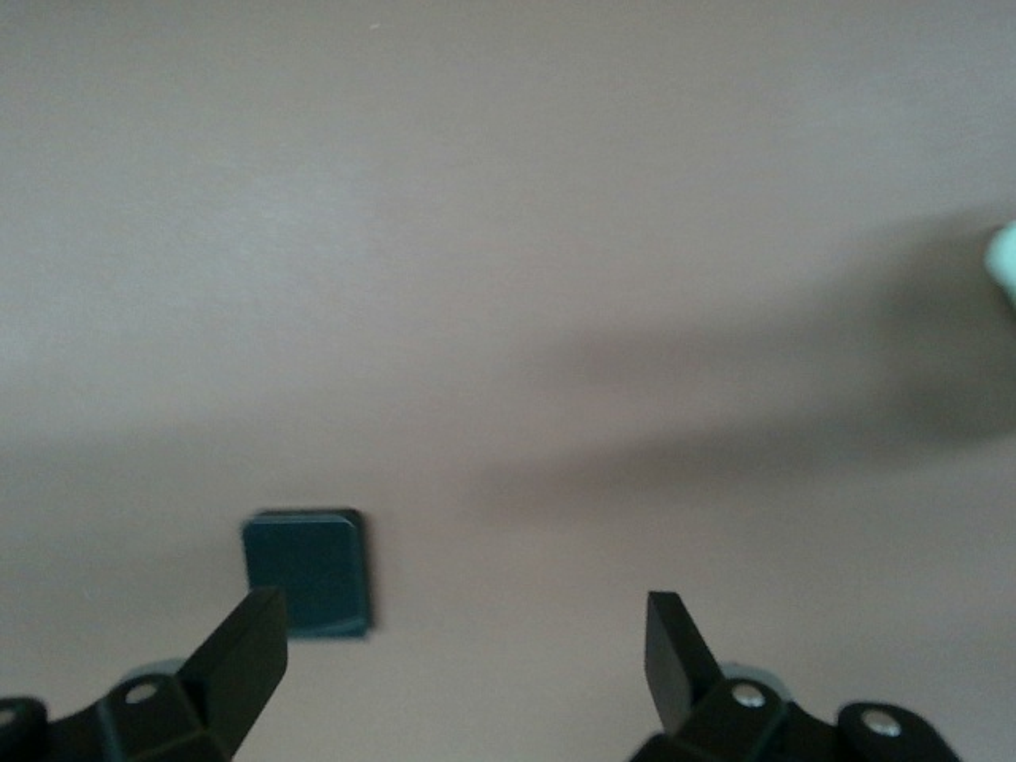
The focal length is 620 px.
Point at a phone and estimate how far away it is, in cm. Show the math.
Position in the image: (311, 569)
Opposite edges: (247, 578), (369, 570)
Size in pixels = sqrt((369 - 247)^2 + (578 - 570)^2) = 122 px
Actual size: about 7.6 cm
Distance from the camera = focal length * actual size / size in pixels = 620 * 7.6 / 122 = 38.6 cm
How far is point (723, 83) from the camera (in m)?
0.331
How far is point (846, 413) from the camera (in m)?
0.358
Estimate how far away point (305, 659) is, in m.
0.404
